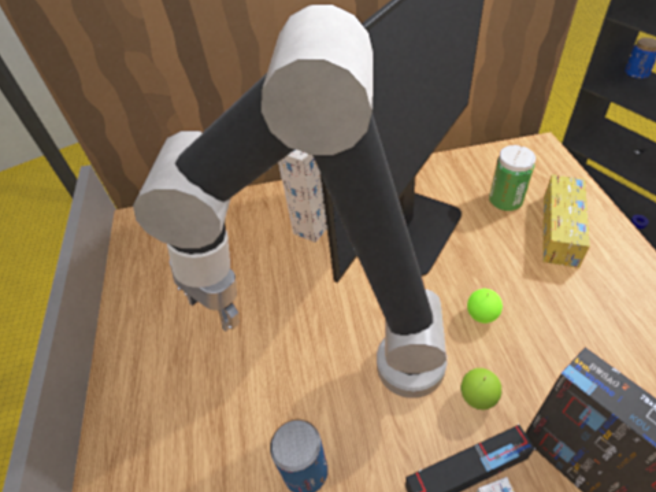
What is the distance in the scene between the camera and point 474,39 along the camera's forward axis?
91.4 cm

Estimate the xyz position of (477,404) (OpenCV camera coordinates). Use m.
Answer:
(0.229, 0.243, 0.705)

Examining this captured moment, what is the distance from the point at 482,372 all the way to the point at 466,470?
149mm

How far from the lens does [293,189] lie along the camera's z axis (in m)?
0.921

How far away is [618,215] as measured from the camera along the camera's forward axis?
98.5 centimetres

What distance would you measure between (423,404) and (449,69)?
59.1 cm

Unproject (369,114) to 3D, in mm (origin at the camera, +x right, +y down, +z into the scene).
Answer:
(34, -107, 385)

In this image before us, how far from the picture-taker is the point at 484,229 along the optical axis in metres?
0.992

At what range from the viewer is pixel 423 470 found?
642 millimetres

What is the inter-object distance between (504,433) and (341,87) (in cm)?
54.9

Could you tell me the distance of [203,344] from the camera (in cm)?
86.7

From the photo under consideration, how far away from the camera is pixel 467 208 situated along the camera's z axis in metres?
1.038

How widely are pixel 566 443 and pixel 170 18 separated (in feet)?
3.186

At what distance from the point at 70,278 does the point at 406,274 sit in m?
0.606

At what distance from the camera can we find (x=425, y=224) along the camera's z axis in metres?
1.004

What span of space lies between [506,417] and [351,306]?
1.082 ft

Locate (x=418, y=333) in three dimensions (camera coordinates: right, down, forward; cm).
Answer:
(12.9, 12.4, 65.9)

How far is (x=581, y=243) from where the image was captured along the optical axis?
859 millimetres
